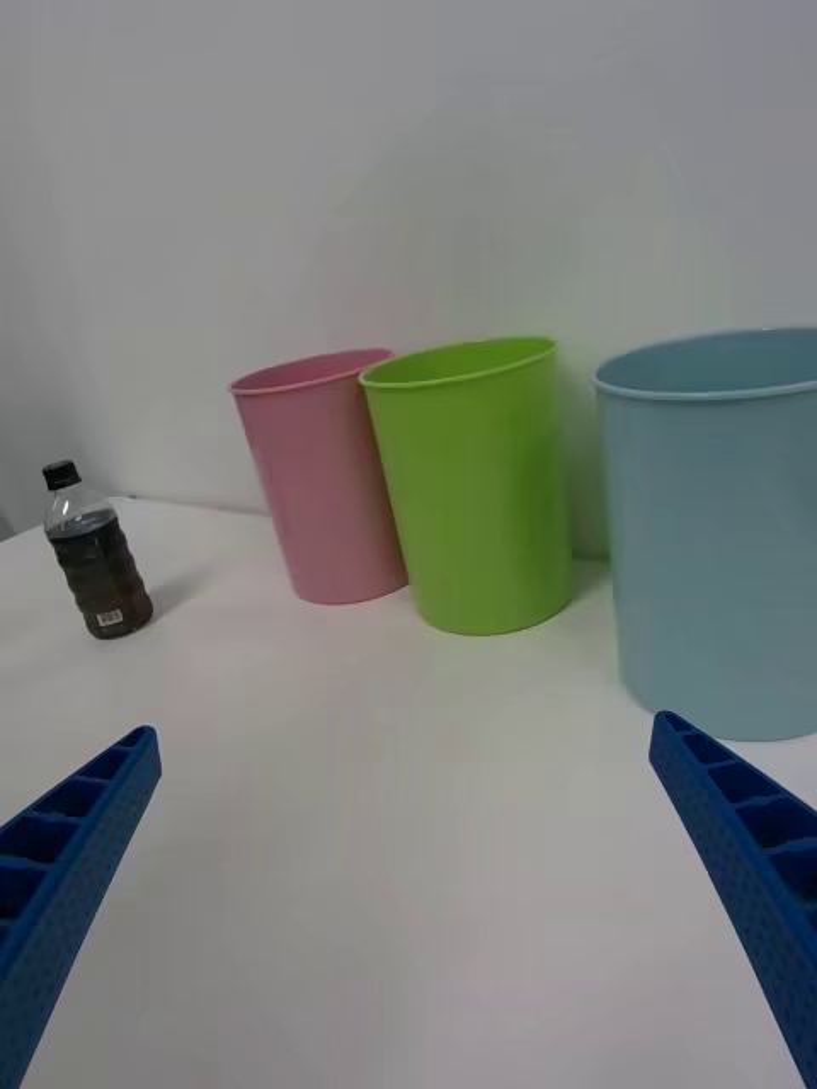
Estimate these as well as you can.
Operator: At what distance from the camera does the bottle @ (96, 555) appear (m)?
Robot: Roughly 0.627 m.
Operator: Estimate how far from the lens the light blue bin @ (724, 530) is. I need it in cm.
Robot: The depth is 33.5 cm.
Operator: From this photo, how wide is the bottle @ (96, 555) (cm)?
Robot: Around 6.5 cm across.
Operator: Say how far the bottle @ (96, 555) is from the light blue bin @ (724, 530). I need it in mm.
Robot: It's about 536 mm.
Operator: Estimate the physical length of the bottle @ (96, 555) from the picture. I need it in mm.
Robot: I make the bottle @ (96, 555) about 180 mm.
